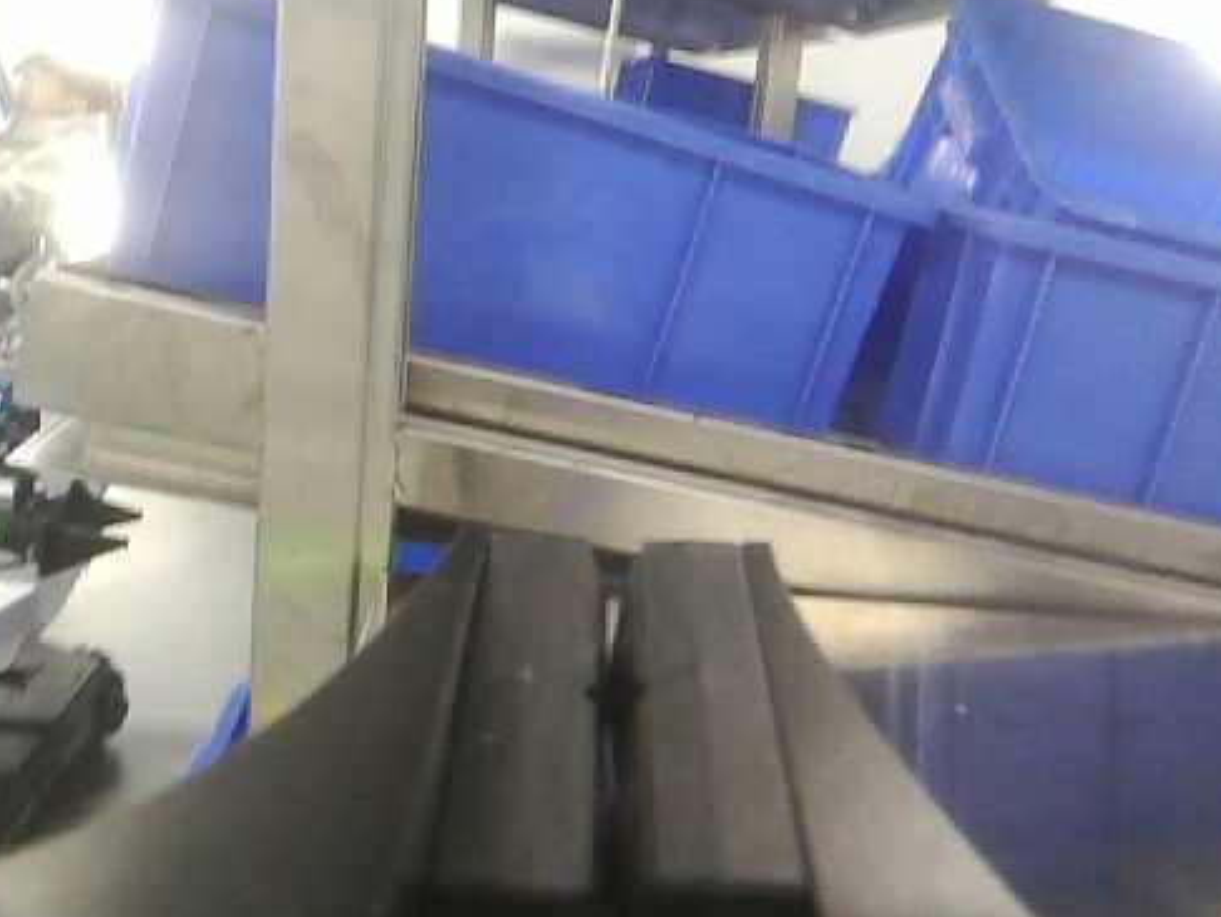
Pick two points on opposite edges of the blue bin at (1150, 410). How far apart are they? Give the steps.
True span ~ 14.4 cm
Edge pixels: (1131, 501), (1184, 253)
Span in the image = sqrt((1184 - 1131)**2 + (501 - 253)**2) = 254 px
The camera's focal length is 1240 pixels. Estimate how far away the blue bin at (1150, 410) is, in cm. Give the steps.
Depth = focal length * true span / span in the image = 1240 * 14.4 / 254 = 70.3 cm
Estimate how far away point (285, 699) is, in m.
0.61
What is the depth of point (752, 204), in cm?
71.9
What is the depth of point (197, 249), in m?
0.66
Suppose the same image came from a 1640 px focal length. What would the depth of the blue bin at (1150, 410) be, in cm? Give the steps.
Depth = focal length * true span / span in the image = 1640 * 14.4 / 254 = 93.0 cm
